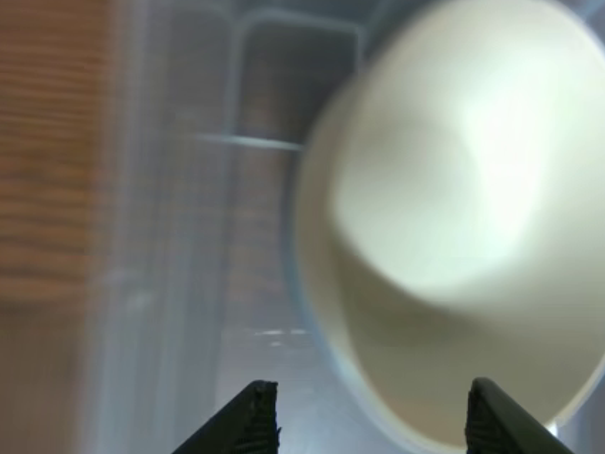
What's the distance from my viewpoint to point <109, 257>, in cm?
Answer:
25.7
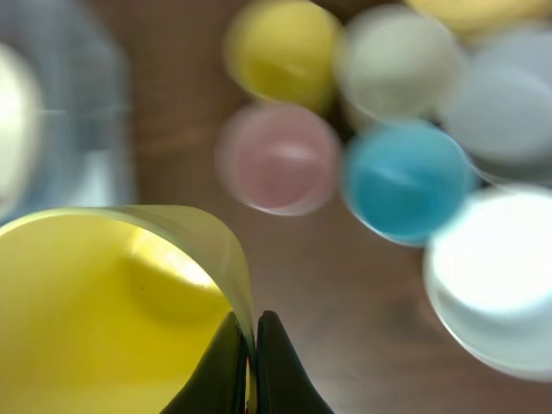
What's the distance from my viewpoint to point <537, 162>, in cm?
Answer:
31.0
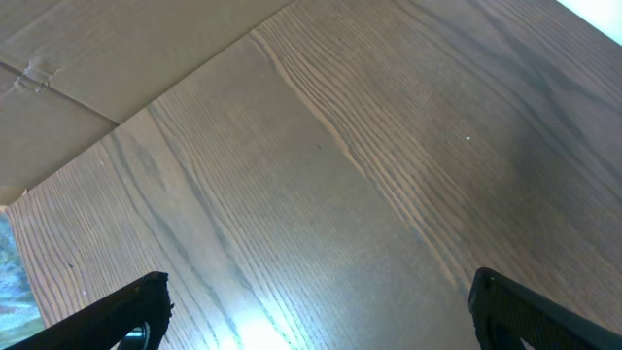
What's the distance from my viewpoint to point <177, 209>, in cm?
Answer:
42.2
